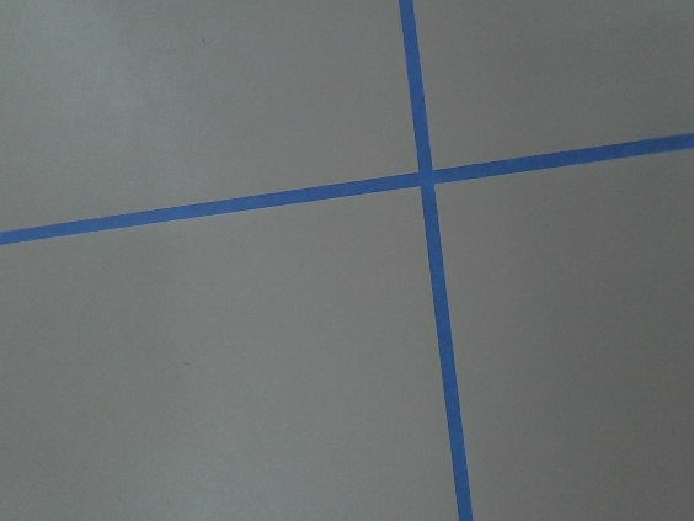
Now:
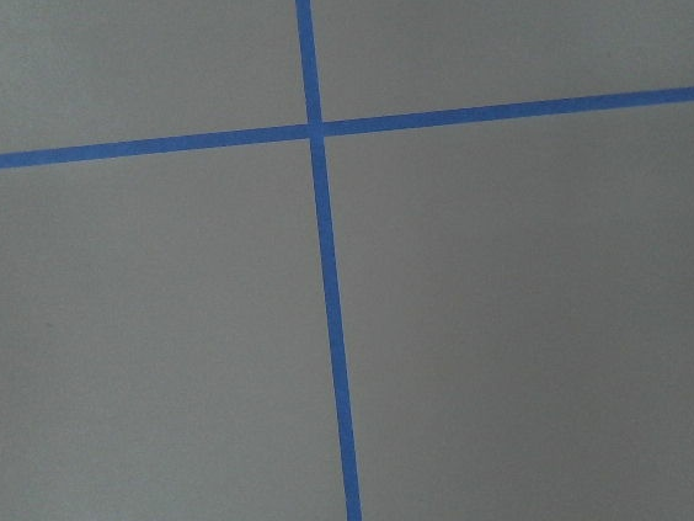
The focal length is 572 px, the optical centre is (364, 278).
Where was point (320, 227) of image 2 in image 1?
[432, 270]
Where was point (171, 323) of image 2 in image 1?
[294, 362]
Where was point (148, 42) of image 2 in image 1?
[270, 104]
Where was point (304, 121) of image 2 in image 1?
[415, 170]
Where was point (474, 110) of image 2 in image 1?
[585, 151]
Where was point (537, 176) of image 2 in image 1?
[654, 215]
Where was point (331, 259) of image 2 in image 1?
[443, 301]
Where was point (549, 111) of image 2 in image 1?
[666, 148]
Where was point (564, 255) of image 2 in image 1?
[685, 295]
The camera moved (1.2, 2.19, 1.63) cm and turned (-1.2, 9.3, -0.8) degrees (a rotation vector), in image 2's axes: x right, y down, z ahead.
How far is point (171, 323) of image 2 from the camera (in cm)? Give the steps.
Same point in image 1: (294, 362)
Lens distortion: small
Corrected for the turn = (294, 362) rotated by (1.2, -9.3, 0.8) degrees = (196, 351)
Disparity in y = 351 - 323 = 28 px
Pixels from centre = 351 - 278 = 73 px
Depth = (focal length * move down - pixels from centre * move ahead) / disparity = (572 * 2.19 - 73 * 1.63) / 28 = (1252.68 - 118.99) / 28 = 1133.69 / 28 = 40.5 cm
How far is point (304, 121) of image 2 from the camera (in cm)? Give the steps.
Same point in image 1: (415, 170)
Lens distortion: small
Corrected for the turn = (415, 170) rotated by (1.2, -9.3, 0.8) degrees = (324, 158)
Disparity in y = 158 - 121 = 37 px
Pixels from centre = 158 - 278 = -120 px
Depth = (focal length * move down - pixels from centre * move ahead) / disparity = (572 * 2.19 - (-120) * 1.63) / 37 = (1252.68 - (-195.6)) / 37 = 1448.28 / 37 = 39.1 cm
